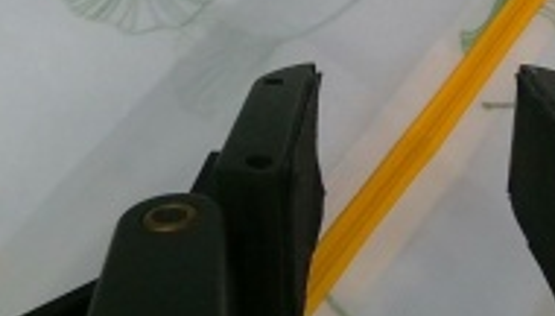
Checking: how far is the point at (x=509, y=294) from my camera right now?
A) 17.6 centimeters
B) 12.4 centimeters
C) 24.9 centimeters
D) 35.3 centimeters
Answer: A
Tell me the distance from the viewpoint to the point at (x=56, y=279).
A) 17.6 centimeters
B) 3.6 centimeters
C) 10.4 centimeters
D) 6.1 centimeters
Answer: A
At what distance from the camera does the point at (x=387, y=65) appear?
A) 43.1 centimeters
B) 4.1 centimeters
C) 19.7 centimeters
D) 9.0 centimeters
Answer: C
Give me the depth of the point at (x=83, y=130).
A) 9.0 centimeters
B) 18.9 centimeters
Answer: B
Can you tell how far the point at (x=18, y=241) is from the camera?
A) 4.6 centimeters
B) 17.9 centimeters
C) 9.1 centimeters
D) 35.5 centimeters
Answer: B
